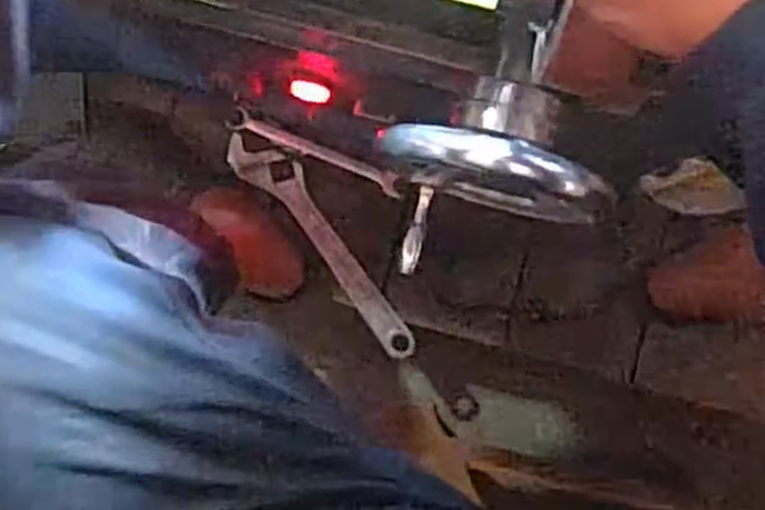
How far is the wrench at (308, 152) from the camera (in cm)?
93.8
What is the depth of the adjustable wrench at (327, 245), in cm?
92.0
